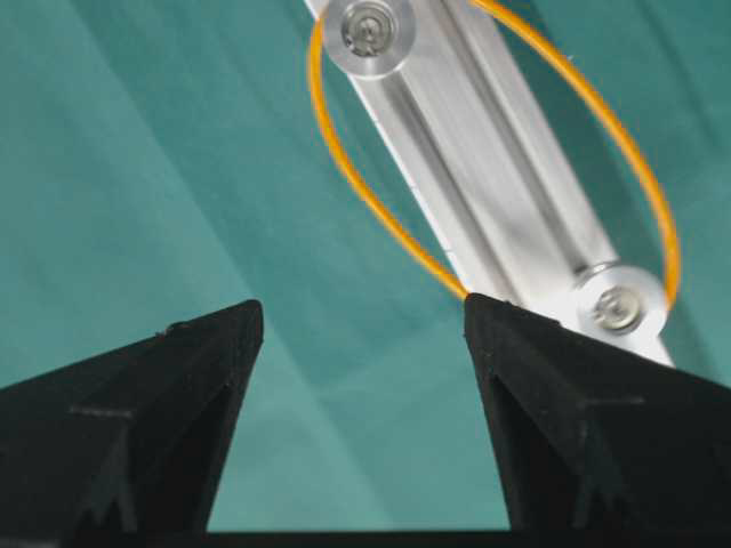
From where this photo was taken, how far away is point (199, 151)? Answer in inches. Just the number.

12.8

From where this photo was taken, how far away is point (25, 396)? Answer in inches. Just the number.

3.4

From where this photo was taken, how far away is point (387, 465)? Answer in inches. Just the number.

14.0

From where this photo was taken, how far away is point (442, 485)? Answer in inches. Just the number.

14.1

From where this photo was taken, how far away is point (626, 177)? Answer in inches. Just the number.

12.6

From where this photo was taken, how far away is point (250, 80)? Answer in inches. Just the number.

12.5

